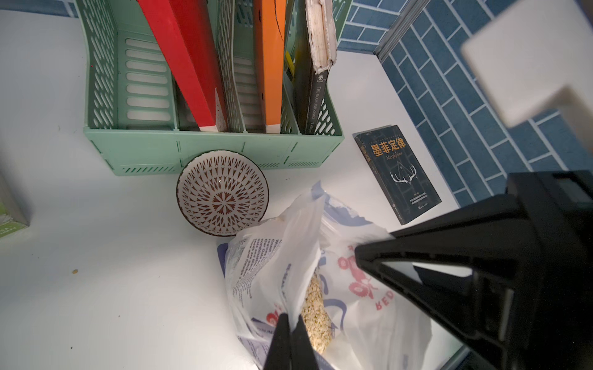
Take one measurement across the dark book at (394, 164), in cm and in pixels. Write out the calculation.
Physical size ≈ 20.7 cm
Edges: (375, 129), (422, 213)
Size in pixels = sqrt((422 - 375)^2 + (213 - 129)^2) = 96 px
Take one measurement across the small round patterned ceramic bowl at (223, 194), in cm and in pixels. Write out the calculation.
Physical size ≈ 11.4 cm
Edges: (183, 214), (260, 170)
Size in pixels = sqrt((260 - 183)^2 + (214 - 170)^2) = 89 px
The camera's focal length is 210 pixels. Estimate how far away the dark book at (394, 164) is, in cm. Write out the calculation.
Depth = focal length * physical size / size in pixels = 210 * 20.7 / 96 = 45.3 cm
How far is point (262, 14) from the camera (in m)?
0.158
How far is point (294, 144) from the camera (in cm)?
31.5
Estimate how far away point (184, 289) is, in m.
0.261
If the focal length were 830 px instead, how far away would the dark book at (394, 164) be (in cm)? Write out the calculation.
Depth = focal length * physical size / size in pixels = 830 * 20.7 / 96 = 179.0 cm
